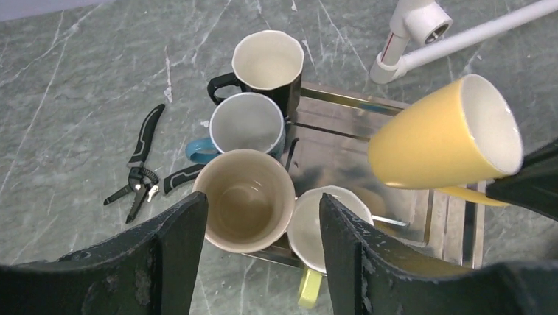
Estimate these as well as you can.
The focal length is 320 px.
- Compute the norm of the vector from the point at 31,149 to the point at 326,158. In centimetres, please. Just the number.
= 42.6
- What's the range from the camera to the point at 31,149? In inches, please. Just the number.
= 17.9
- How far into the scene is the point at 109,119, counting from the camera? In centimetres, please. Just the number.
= 46.8
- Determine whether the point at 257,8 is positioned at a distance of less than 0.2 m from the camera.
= No
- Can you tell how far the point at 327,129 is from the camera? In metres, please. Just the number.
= 0.460
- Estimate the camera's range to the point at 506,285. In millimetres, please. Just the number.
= 34
